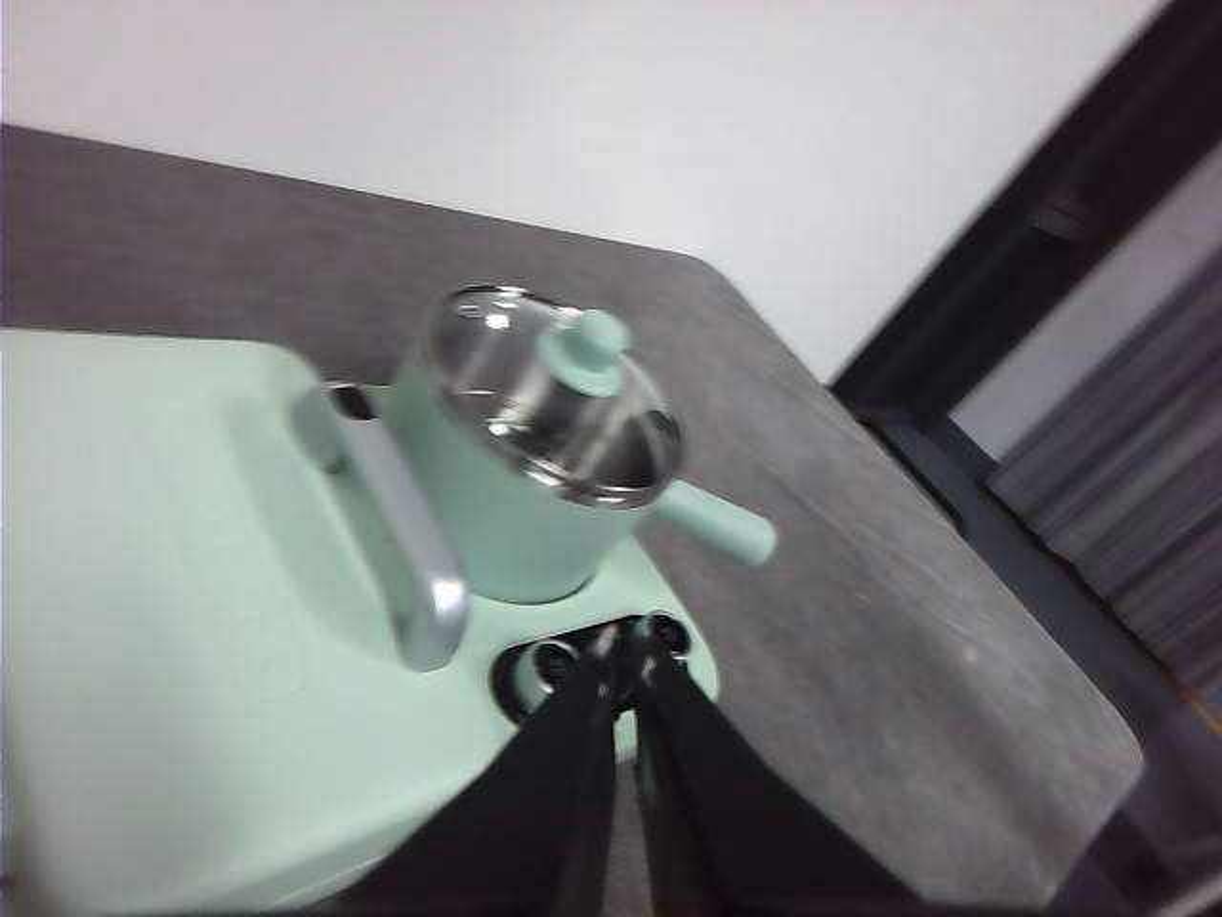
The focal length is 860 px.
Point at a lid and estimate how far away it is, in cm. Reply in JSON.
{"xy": [537, 371], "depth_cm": 44.5}
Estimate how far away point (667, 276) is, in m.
1.063
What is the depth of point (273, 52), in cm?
66.1
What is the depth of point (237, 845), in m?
0.277
